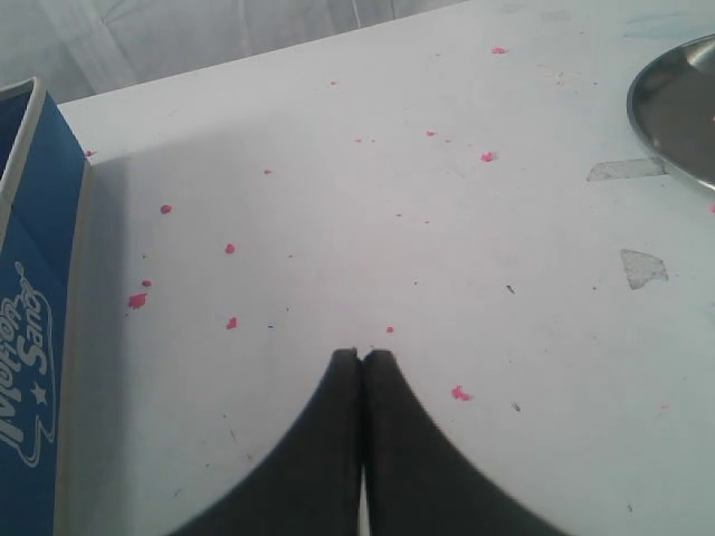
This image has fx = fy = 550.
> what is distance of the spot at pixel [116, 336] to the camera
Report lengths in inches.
13.5in
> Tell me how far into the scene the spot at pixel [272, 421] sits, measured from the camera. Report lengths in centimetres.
27.9cm
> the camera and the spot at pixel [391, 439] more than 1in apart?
Yes
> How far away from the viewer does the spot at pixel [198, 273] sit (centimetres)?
37.6cm
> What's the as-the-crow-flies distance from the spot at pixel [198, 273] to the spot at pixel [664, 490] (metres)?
0.288m
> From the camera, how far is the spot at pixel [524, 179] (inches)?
15.3in
